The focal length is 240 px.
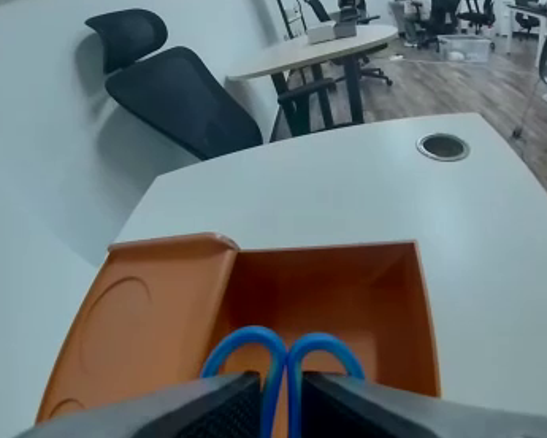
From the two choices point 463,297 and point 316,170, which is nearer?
point 463,297

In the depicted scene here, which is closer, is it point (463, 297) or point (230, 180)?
point (463, 297)

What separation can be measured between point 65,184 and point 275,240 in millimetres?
542

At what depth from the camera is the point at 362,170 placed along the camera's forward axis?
0.913ft

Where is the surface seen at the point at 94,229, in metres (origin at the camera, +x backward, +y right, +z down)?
(-0.520, -0.446, 0.012)

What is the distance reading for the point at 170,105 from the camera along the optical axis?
648 millimetres

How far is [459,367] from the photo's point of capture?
0.371ft

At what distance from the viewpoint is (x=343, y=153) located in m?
0.316

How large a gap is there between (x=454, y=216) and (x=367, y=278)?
0.383 ft

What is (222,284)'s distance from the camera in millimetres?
144

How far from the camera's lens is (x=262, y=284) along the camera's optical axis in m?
0.184

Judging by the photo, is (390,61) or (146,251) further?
(390,61)

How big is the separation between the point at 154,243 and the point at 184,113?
626mm

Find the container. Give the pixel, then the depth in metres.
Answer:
(352, 308), 0.164 metres

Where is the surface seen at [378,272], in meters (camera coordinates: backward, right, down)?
(-0.154, 0.073, 0.036)

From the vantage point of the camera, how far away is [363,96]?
2.024 m

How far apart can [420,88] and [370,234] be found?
2388mm

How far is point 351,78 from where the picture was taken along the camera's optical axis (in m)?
1.131

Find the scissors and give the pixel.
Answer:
(284, 361)
